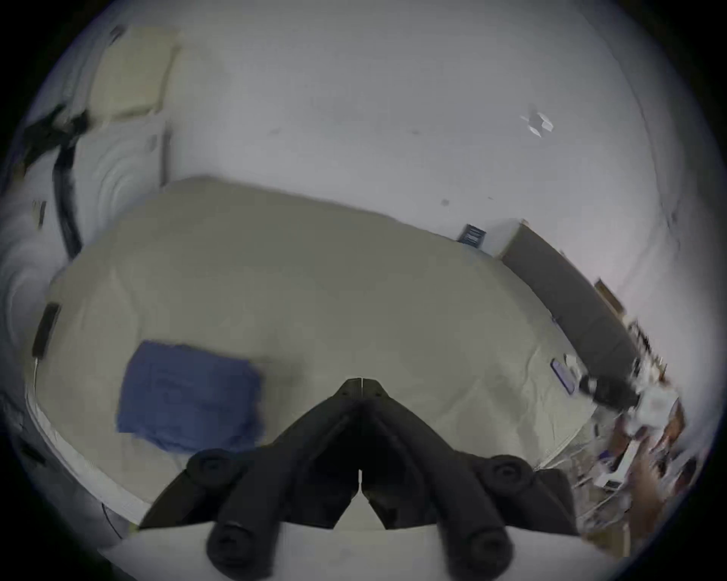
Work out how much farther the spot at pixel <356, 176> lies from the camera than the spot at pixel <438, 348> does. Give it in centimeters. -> 49.9cm
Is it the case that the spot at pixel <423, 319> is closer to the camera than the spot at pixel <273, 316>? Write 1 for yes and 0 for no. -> 0
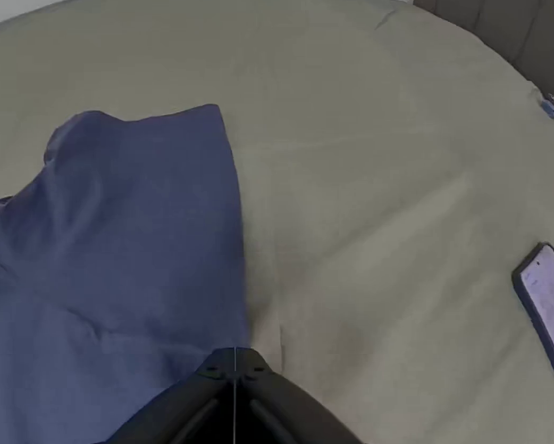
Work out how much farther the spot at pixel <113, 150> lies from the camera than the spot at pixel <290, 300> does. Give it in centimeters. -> 3.3cm
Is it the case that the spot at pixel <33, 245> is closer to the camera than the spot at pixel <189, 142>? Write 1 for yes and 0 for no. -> 1
